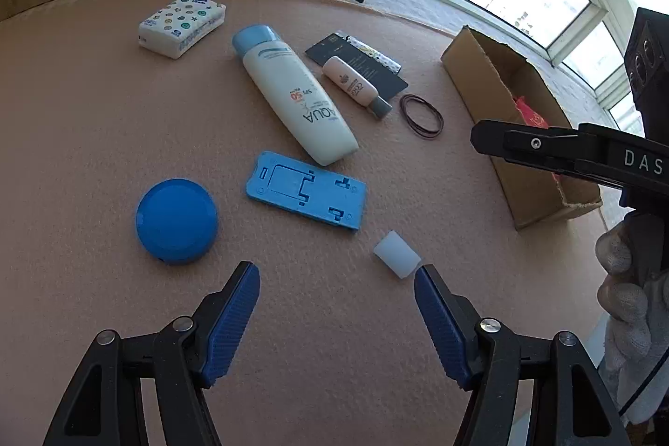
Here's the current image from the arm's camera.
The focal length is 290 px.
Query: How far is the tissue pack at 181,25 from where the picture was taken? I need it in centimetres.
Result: 19.0
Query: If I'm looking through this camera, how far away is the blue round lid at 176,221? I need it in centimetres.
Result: 14.1
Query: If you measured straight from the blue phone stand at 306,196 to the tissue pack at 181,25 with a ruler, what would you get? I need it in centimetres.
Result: 18.5
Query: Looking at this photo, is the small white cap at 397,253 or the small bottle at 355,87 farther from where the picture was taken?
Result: small bottle
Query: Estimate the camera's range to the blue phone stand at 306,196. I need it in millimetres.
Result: 184
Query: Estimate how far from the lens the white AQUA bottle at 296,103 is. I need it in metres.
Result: 0.192
